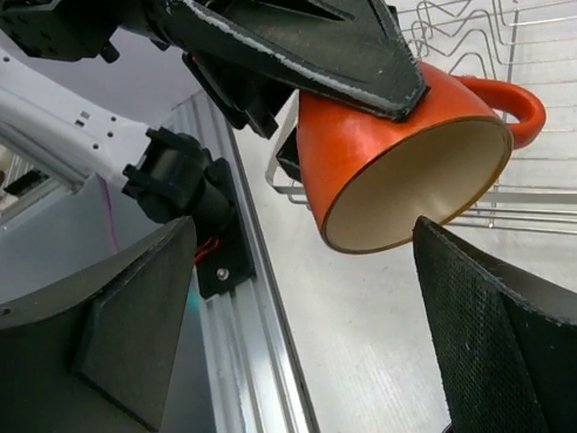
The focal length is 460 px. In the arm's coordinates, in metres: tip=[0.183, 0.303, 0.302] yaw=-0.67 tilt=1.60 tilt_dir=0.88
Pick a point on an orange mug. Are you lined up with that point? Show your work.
Orange mug: pixel (374, 174)
Spot straight below the gripper: (480, 411)
Error right in the image ≈ 0.031 m, ignoring height (the point only appears left of the landing spot because of the viewpoint)
Error up in the image ≈ -0.006 m, ignoring height (the point only appears above the landing spot because of the viewpoint)
Image right, in the arm's axes = (cos(yaw), sin(yaw)) = (cos(-0.67), sin(-0.67)) = (0.784, -0.621)
Image up, in the arm's axes = (-sin(yaw), cos(yaw)) = (0.621, 0.784)
Move = error right × image right + error up × image up = 0.031 × (0.784, -0.621) + (-0.006) × (0.621, 0.784) = (0.021, -0.024) m
Target = tip + move = (0.183, 0.303) + (0.021, -0.024) = (0.204, 0.279) m
Length of the move = √(0.021² + (-0.024)²) = 0.032 m
Lined up (within 0.02 m)? 0.032 ≥ 0.02, so no
